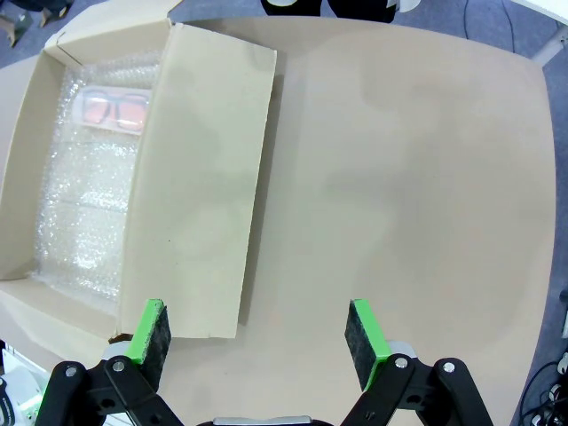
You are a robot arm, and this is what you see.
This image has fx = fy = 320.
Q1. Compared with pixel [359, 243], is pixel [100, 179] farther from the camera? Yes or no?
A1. yes

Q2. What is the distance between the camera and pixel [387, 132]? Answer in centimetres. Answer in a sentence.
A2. It's about 35.0 cm away.

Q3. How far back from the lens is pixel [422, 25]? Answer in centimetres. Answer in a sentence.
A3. The camera is 124.3 cm from pixel [422, 25].

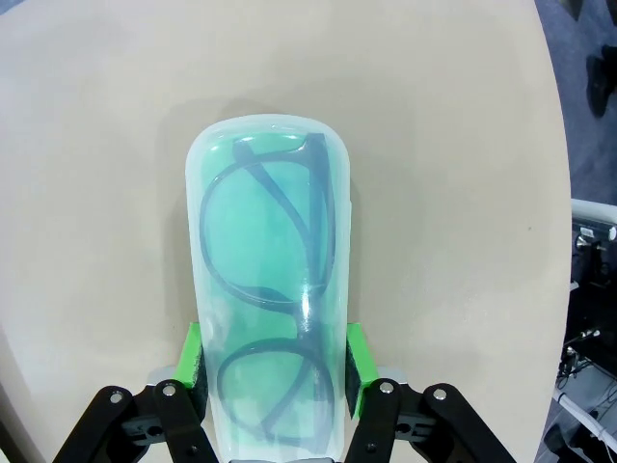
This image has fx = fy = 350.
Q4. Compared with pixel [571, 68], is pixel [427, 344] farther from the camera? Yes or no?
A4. no

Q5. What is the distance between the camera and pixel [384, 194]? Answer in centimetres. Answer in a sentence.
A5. It's about 15.5 cm away.

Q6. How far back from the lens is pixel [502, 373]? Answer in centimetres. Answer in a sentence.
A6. The camera is 18.2 cm from pixel [502, 373].

